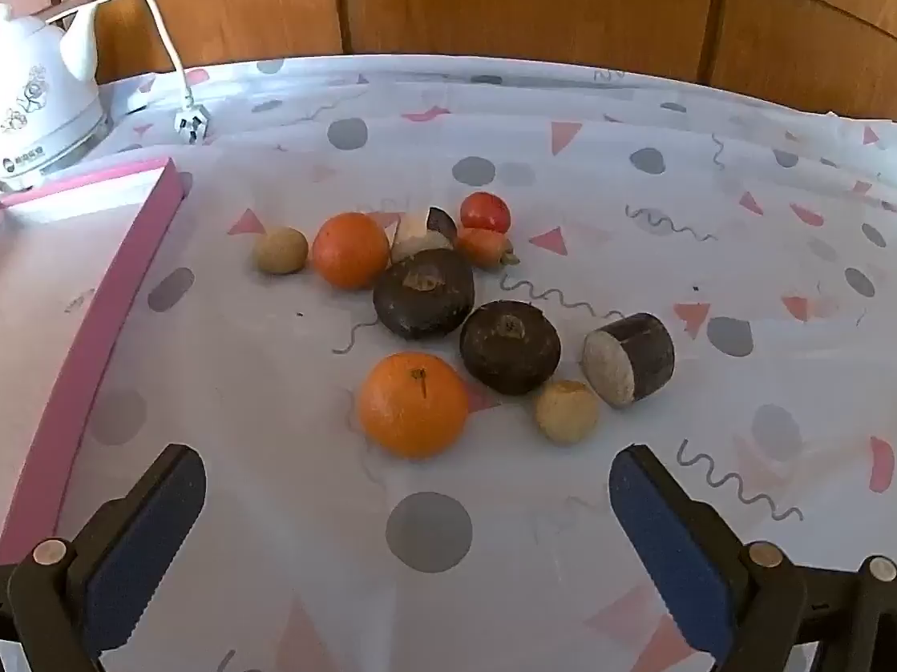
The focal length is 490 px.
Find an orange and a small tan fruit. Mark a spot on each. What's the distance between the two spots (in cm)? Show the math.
Orange: pixel (414, 405), depth ≈ 17.2 cm
Small tan fruit: pixel (566, 408), depth ≈ 17.9 cm
Difference in the image plane ≈ 5.9 cm
Depth difference = 17.9 − 17.2 = 0.7 cm
Total distance = √(difference in the image plane² + depth difference²) = √(5.9² + 0.7²) = 5.9 cm
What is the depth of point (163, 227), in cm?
29.5
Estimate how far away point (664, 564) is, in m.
0.075
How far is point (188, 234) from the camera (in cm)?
29.4
